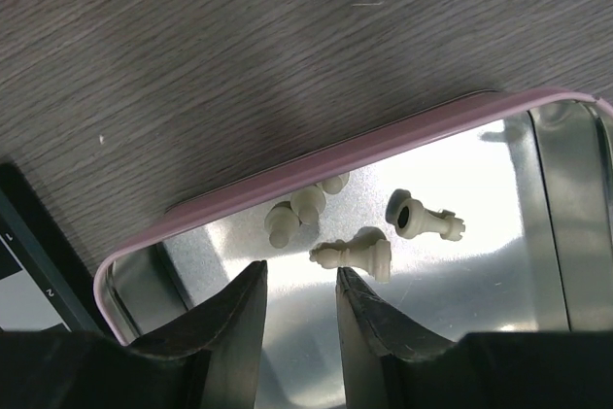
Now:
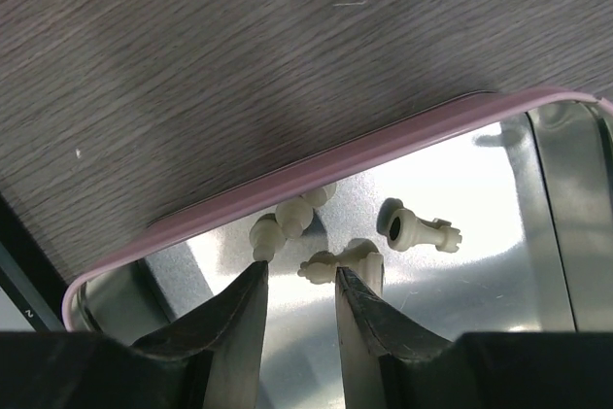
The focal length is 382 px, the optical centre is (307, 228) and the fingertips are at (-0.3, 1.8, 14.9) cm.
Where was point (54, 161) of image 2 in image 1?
[78, 147]
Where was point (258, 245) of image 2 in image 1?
[274, 231]
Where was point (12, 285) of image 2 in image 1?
[34, 264]
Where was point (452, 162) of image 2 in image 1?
[457, 156]
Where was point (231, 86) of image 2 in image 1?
[252, 79]
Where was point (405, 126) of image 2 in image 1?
[414, 121]
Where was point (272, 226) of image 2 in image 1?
[287, 213]
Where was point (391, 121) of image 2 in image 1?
[401, 116]
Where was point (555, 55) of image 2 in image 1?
[556, 58]
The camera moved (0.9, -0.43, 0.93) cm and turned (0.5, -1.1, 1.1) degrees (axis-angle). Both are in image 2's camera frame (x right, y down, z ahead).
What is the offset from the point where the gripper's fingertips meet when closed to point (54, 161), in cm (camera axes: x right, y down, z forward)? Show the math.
In image 1: (78, 147)
Lens distortion: small
Corrected for the turn = (78, 147) rotated by (-0.5, 1.1, -1.1) degrees = (87, 156)
Shift in x = 87 - 54 = 33 px
Pixels from centre = 87 - 307 = -220 px
Depth = (focal length × move right - pixels from centre × move ahead) / shift = (382 × 0.9 - (-220) × 0.93) / 33 = (343.8 - (-204.6)) / 33 = 548.4 / 33 = 16.6 cm
Right of the camera = (x - centre x) × depth / focal length = (54 - 307) × 16.6 / 382 = -11.0 cm
Down from the camera = (y - centre y) × depth / focal length = (161 - 228) × 16.6 / 382 = -2.9 cm
From the fingertips = (right, down, depth) - fingertips = (-11.0, -2.9, 16.6) - (-0.3, 1.8, 14.9) = (-10.7, -4.7, 1.7) cm
Between the fingers? no
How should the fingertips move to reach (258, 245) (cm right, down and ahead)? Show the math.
In image 1: (274, 231)
Lens distortion: small
Corrected for the turn = (274, 231) rotated by (-0.5, 1.1, -1.1) degrees = (281, 235)
Shift in x = 281 - 258 = 23 px
Pixels from centre = 281 - 307 = -26 px
Depth = (focal length × move right - pixels from centre × move ahead) / shift = (382 × 0.9 - (-26) × 0.93) / 23 = (343.8 - (-24.18)) / 23 = 367.98 / 23 = 16.0 cm
Right of the camera = (x - centre x) × depth / focal length = (258 - 307) × 16.0 / 382 = -2.1 cm
Down from the camera = (y - centre y) × depth / focal length = (245 - 228) × 16.0 / 382 = 0.7 cm
From the fingertips = (right, down, depth) - fingertips = (-2.1, 0.7, 16.0) - (-0.3, 1.8, 14.9) = (-1.8, -1.1, 1.1) cm
Between the fingers? no
